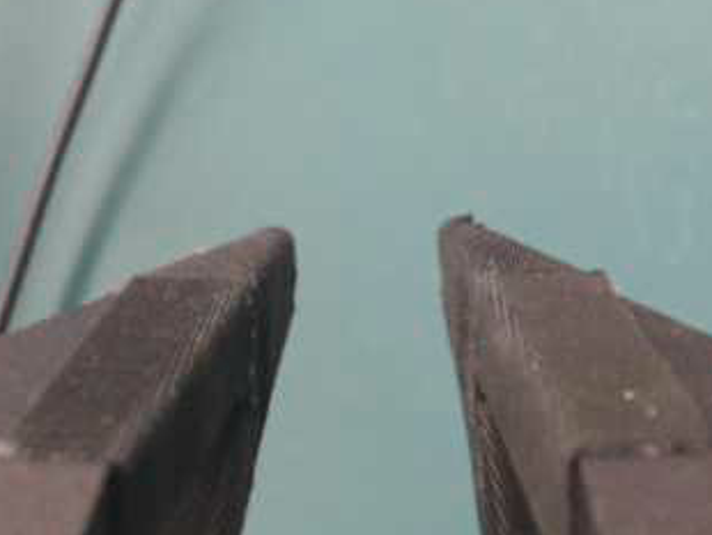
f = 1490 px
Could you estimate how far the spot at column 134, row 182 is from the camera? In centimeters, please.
30.4cm
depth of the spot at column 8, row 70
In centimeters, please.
32.5cm
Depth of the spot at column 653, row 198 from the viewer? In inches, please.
11.3in
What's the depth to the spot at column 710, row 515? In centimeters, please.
8.1cm
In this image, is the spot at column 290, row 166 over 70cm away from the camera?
no
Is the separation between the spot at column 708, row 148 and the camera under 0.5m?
yes
